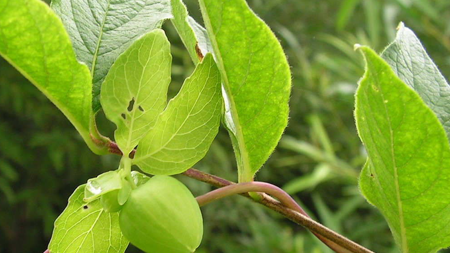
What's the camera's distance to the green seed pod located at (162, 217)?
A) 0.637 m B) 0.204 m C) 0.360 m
B)
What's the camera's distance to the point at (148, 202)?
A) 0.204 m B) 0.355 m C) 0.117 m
A)
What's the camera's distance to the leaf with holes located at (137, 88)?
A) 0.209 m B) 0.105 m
A)
